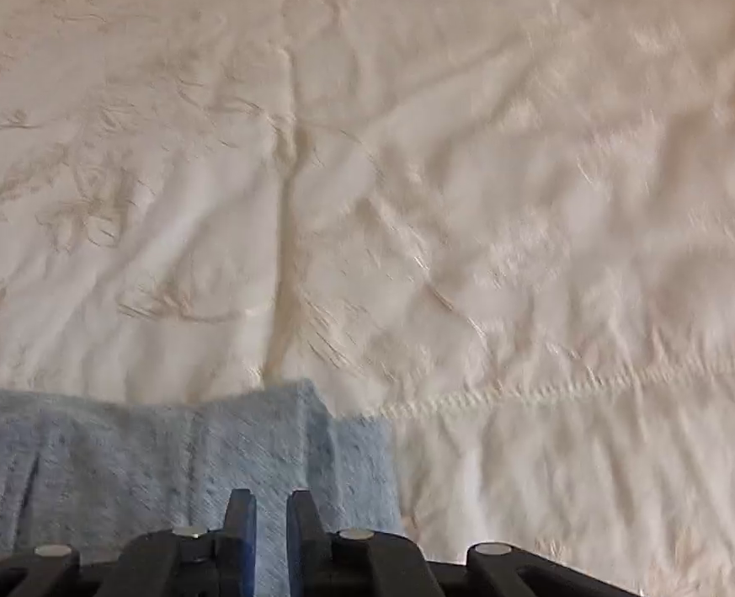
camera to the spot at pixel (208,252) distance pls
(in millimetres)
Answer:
336 mm
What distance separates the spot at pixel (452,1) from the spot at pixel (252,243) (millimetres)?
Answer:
305 mm
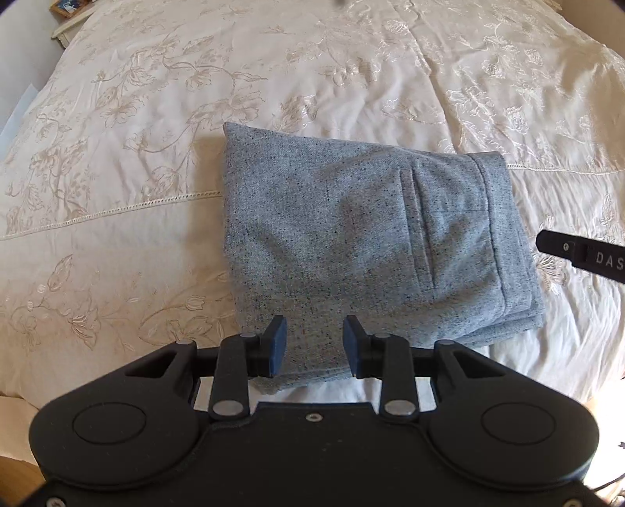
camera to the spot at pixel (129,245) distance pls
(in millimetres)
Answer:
251 mm
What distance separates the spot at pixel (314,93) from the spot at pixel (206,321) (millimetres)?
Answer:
280 mm
